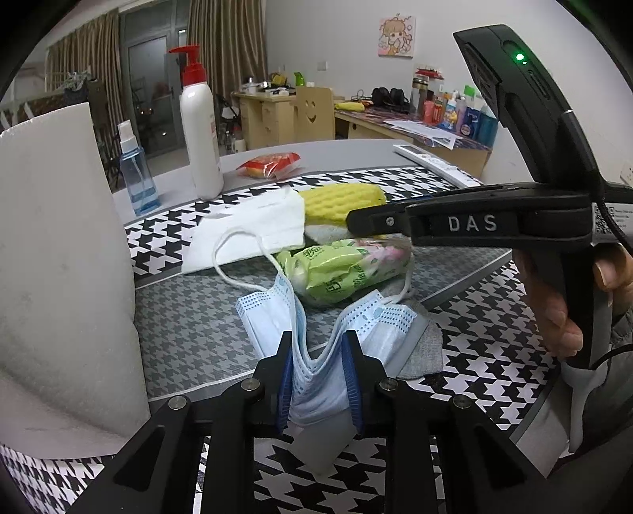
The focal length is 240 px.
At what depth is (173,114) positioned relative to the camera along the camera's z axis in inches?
97.68

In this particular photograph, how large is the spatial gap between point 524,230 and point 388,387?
7.3 centimetres

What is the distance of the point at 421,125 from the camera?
0.755 meters

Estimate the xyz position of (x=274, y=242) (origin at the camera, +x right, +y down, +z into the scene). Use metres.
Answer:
(-0.030, -0.022, 0.164)

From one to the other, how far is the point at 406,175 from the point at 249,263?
0.949ft

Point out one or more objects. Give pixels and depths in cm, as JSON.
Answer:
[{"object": "blue mask", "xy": [320, 389], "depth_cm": 11.2}]

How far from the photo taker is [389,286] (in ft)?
0.516

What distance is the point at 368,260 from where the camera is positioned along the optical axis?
0.460 ft

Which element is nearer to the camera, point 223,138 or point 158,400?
point 158,400

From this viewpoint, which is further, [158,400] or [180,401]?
[158,400]

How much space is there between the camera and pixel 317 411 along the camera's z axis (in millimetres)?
110

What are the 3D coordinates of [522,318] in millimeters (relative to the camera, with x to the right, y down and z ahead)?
(187, 40, 163)

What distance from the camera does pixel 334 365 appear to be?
11.9 cm

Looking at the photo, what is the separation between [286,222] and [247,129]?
2578mm

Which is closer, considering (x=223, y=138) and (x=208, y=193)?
(x=208, y=193)

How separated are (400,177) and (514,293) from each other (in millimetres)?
240

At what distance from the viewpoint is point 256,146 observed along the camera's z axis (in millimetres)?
2244

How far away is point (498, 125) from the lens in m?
0.693
